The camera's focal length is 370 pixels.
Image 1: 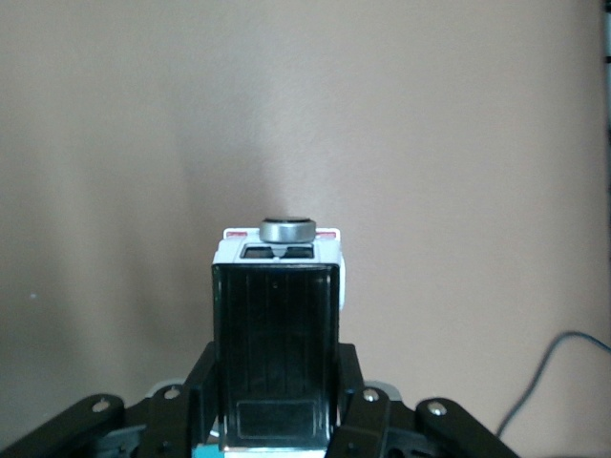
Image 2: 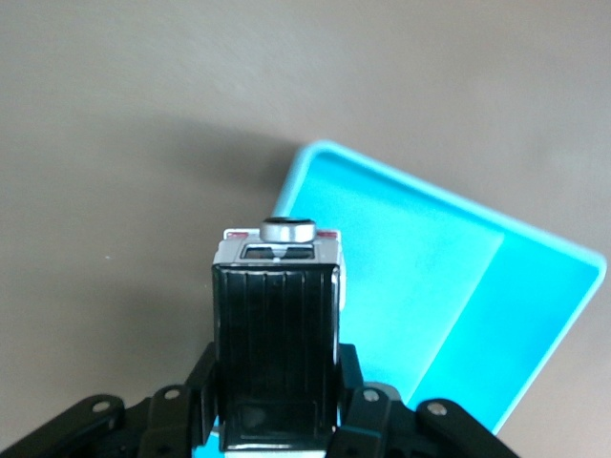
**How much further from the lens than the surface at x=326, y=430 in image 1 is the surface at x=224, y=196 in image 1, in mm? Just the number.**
124

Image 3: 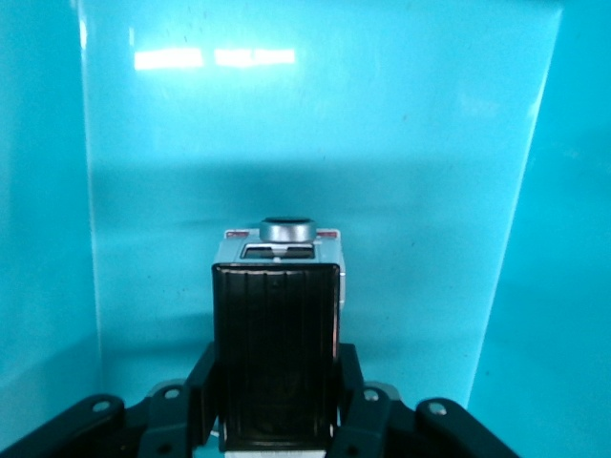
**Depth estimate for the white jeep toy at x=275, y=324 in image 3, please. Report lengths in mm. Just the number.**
133

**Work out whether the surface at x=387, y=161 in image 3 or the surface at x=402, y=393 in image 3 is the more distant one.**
surface at x=402, y=393 in image 3

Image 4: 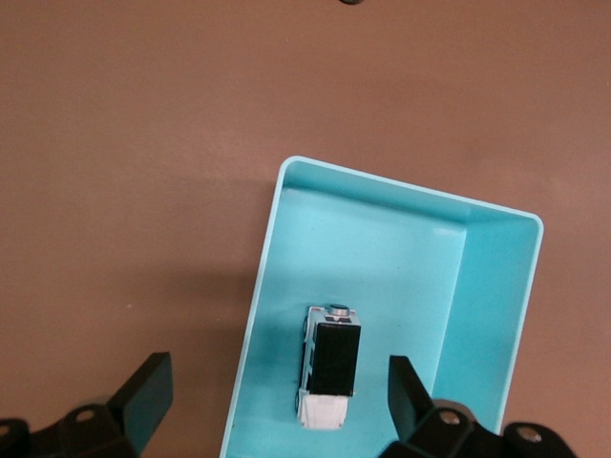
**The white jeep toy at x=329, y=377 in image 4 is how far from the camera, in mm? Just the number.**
330

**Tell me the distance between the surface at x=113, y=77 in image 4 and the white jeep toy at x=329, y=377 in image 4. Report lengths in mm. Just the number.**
352

